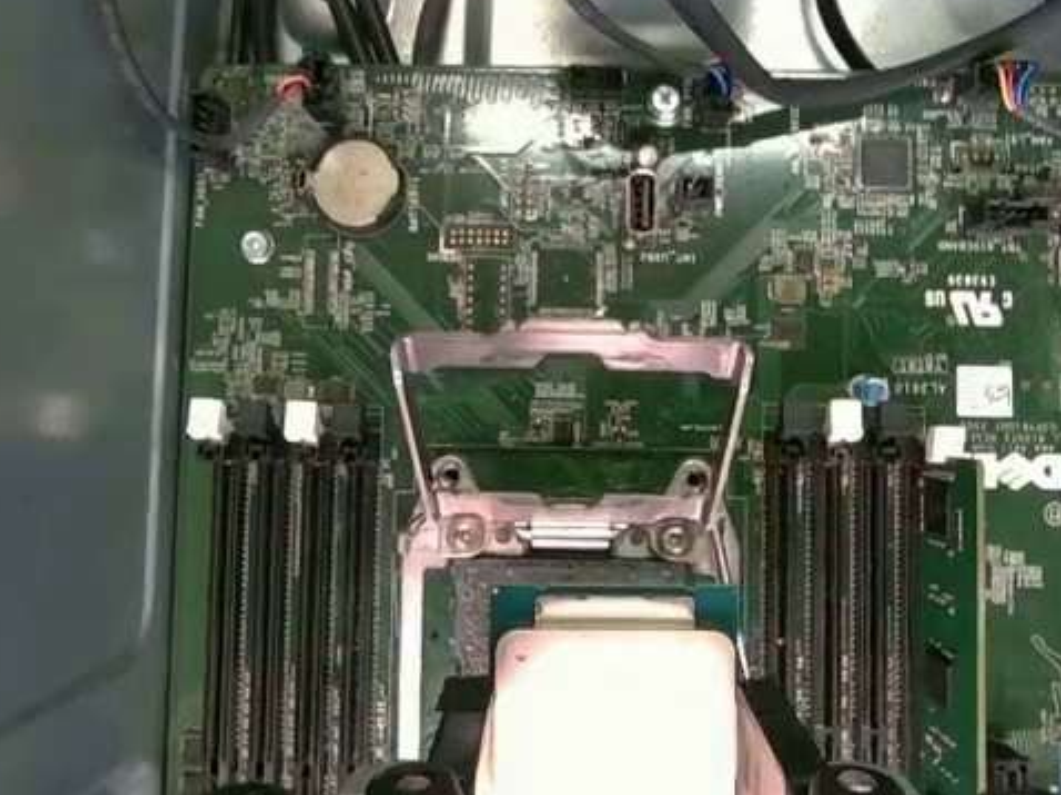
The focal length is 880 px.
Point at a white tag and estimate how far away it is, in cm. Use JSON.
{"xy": [984, 385], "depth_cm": 20.1}
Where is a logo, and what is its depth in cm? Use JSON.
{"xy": [1015, 469], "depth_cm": 20.0}
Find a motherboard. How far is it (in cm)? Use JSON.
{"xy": [906, 369], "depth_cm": 20.2}
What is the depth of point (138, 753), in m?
0.190
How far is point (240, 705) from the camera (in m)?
0.196
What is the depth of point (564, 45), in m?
0.221
